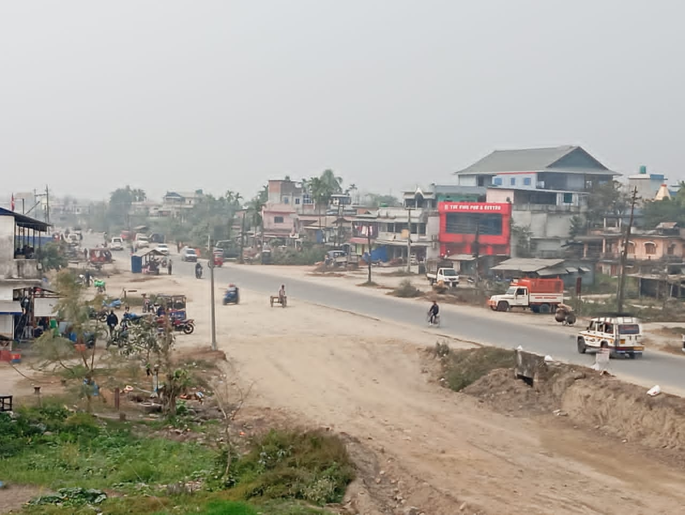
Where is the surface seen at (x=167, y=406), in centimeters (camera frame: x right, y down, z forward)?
(-447, 380, 2172)

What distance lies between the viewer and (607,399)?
22812mm

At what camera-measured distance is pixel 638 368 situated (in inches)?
1118

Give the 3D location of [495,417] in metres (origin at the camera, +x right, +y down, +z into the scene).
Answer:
(4.21, 4.42, 23.39)

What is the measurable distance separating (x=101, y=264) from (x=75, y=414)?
55.3 metres

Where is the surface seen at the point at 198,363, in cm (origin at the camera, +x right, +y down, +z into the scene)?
(-499, 368, 2938)

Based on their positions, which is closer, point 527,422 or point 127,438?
point 127,438

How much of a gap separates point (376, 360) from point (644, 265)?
30.6m

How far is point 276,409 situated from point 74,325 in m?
6.16

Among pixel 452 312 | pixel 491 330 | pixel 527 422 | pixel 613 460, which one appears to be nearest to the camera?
pixel 613 460

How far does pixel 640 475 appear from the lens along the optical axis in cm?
1805

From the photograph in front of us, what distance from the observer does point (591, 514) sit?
15.2 m

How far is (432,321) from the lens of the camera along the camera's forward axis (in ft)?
130

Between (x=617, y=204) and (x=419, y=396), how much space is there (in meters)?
52.8

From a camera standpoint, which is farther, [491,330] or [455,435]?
[491,330]

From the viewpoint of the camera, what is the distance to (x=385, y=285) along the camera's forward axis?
59.7 m

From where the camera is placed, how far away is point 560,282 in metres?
46.0

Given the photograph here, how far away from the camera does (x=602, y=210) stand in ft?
238

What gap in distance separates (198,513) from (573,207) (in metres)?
64.1

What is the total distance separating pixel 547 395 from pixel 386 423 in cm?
553

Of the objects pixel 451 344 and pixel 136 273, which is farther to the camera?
pixel 136 273

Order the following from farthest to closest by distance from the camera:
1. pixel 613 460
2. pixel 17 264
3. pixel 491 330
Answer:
1. pixel 491 330
2. pixel 17 264
3. pixel 613 460

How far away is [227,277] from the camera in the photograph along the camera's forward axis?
219 feet
